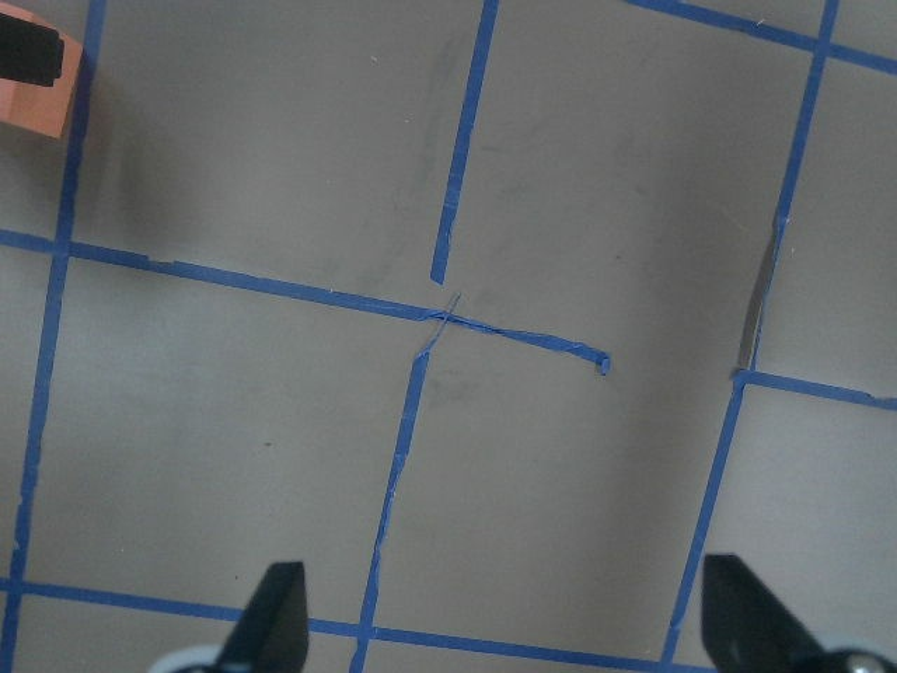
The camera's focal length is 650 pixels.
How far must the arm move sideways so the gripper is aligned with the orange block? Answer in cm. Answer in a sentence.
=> The side offset from the fingertips to the orange block works out to 25.5 centimetres left.
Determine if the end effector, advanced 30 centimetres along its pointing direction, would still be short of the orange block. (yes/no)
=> No.
